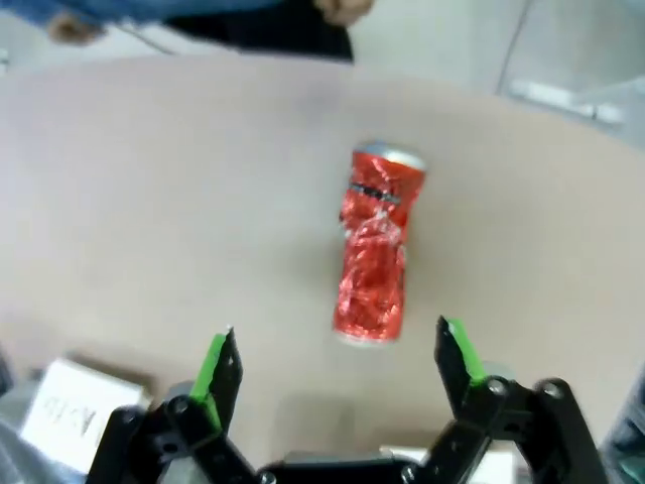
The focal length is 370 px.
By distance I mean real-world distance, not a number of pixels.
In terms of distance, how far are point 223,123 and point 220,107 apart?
0.01 meters

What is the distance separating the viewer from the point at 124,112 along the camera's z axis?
9.06 inches

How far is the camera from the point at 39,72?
24.5cm

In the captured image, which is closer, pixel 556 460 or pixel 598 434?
pixel 556 460

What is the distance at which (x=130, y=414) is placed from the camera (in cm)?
9.0

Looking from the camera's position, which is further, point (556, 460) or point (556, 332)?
point (556, 332)

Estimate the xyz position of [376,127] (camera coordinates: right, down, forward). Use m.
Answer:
(0.035, -0.072, 0.201)

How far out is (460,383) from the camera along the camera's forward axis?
0.359 ft

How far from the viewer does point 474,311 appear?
22.8 centimetres

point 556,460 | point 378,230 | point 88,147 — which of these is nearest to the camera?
point 556,460

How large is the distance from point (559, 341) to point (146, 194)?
0.31m

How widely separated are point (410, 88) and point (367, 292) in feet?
0.39

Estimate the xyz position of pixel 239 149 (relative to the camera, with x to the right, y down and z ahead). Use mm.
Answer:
(-47, -63, 217)

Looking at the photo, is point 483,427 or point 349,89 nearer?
point 483,427

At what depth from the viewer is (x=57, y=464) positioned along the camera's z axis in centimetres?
22.0

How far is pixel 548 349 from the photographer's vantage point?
21.9cm

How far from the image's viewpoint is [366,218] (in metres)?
0.17

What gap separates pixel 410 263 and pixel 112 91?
24.9cm

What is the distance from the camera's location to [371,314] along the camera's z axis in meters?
0.18

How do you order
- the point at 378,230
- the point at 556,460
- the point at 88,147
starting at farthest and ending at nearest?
1. the point at 88,147
2. the point at 378,230
3. the point at 556,460

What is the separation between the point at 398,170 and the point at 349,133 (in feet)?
0.15

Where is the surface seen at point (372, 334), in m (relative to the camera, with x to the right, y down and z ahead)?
(0.028, 0.041, 0.179)

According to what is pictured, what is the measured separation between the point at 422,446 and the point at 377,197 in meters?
0.20
